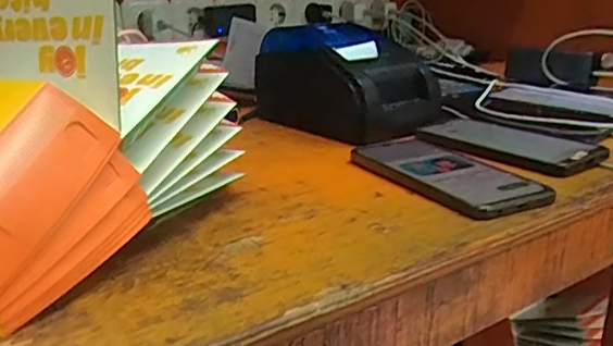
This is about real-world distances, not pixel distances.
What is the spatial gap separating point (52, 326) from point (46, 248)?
0.038 metres

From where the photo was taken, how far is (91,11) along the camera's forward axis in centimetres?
33.3

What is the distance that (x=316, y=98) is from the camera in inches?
24.35

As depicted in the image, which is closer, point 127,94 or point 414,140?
point 127,94

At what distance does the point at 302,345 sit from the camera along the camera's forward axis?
314 millimetres

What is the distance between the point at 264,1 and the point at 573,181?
2.490ft

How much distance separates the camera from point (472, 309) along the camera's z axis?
0.397 metres

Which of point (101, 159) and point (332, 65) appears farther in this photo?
point (332, 65)

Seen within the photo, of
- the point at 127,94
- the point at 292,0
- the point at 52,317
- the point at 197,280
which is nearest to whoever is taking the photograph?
the point at 52,317

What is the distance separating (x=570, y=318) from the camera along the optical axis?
0.889m

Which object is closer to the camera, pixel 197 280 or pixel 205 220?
pixel 197 280

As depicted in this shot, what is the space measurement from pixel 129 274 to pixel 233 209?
0.112 meters

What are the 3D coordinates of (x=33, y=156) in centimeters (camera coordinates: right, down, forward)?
(-13.2, -0.8, 29.4)

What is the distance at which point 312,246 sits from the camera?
38.3cm

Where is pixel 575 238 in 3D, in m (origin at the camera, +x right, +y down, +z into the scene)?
(0.199, 0.049, 0.452)

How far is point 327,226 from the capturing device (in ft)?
1.350

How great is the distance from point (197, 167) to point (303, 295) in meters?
0.148

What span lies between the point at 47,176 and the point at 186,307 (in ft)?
0.311

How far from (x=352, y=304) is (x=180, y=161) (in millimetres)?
157

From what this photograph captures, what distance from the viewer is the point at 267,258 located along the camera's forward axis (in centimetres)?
36.8

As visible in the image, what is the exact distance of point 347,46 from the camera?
0.647 meters

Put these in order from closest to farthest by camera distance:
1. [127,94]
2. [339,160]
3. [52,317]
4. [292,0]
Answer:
[52,317] → [127,94] → [339,160] → [292,0]

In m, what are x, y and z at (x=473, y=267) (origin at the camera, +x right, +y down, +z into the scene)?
(0.105, 0.059, 0.386)
